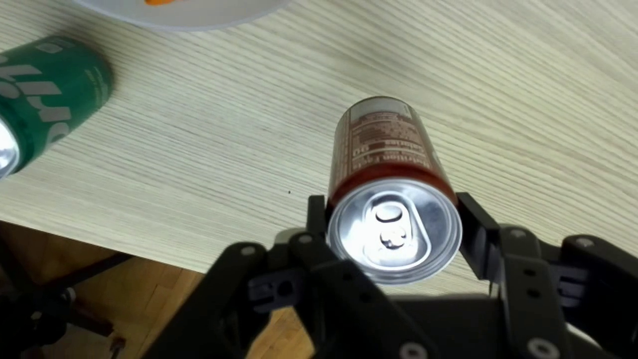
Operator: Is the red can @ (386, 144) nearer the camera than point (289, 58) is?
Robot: Yes.
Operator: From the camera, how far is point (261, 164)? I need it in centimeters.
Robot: 31.7
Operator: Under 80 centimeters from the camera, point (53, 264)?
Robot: No.
